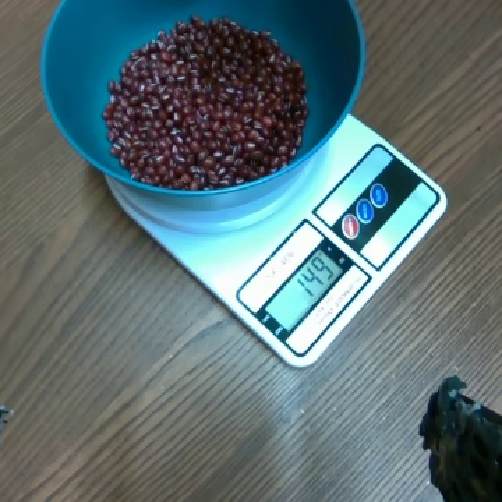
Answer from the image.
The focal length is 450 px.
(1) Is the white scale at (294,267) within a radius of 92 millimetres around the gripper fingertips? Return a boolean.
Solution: false
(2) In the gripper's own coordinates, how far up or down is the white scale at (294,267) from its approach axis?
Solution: The gripper's vertical error to the white scale at (294,267), expressed in its own frame, is 59 millimetres down.
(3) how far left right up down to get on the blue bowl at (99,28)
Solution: To line the gripper up with the blue bowl, it should move 71 millimetres left and 74 millimetres up.
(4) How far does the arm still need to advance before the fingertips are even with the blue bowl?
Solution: The remaining forward travel before the fingers are even with the blue bowl is 234 millimetres.
